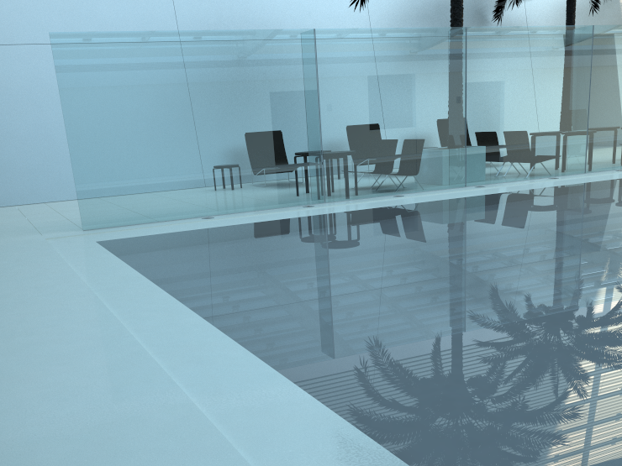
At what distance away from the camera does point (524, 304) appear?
209 inches

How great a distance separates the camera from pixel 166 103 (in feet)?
37.3

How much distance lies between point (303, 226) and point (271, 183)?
6.80ft

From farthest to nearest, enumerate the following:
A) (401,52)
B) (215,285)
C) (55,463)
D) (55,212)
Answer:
1. (55,212)
2. (401,52)
3. (215,285)
4. (55,463)

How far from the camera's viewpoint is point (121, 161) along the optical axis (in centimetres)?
1118

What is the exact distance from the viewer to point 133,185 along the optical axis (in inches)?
444

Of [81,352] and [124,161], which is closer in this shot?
[81,352]

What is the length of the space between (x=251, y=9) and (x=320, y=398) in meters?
16.4

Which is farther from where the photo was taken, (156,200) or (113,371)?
(156,200)

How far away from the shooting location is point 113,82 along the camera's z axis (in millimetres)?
11056

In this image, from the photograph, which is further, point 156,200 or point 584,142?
point 584,142

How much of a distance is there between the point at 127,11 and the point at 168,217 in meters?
7.91

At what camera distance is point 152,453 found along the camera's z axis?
304 cm

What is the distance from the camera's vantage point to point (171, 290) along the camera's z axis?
21.7ft

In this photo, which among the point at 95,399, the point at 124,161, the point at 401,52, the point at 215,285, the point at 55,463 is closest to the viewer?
the point at 55,463

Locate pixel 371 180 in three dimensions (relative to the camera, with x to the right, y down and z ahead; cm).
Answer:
(103, -87, 1291)

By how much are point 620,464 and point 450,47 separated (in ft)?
37.2

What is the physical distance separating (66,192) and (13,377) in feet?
42.7

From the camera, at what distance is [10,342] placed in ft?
16.5

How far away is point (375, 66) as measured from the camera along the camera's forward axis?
12.7 meters

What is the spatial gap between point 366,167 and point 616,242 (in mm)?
5862

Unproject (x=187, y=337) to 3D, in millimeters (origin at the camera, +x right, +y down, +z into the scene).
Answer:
(-842, 705, 4985)

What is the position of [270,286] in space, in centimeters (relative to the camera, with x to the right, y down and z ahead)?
(-36, 47, 650)
